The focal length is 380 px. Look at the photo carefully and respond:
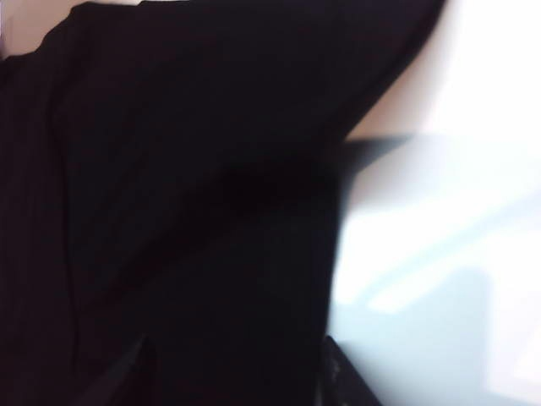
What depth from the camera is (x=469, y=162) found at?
9.5 cm

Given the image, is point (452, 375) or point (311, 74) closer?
point (452, 375)

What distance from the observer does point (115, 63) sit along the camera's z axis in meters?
0.19

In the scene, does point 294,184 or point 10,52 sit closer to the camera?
point 294,184

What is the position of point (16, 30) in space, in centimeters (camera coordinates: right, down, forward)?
(-19.2, -12.7, 28.4)

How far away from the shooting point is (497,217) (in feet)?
0.29

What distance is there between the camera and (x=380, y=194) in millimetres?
106

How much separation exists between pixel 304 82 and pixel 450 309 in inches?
3.10

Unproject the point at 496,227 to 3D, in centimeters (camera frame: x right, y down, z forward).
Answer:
(5.1, 0.6, 8.9)

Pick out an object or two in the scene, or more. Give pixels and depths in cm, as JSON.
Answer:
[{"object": "pale desk", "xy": [439, 255], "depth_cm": 9.5}]

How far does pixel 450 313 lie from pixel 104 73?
0.19 m

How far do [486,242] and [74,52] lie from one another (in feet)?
0.75

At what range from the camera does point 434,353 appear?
0.09 metres

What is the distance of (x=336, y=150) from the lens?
0.379ft

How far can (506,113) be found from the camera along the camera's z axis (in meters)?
0.09

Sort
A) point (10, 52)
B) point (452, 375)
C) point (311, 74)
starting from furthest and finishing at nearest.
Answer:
point (10, 52) > point (311, 74) > point (452, 375)

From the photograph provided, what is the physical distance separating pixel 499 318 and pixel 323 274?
4.4 centimetres

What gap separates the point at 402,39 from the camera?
0.354 ft
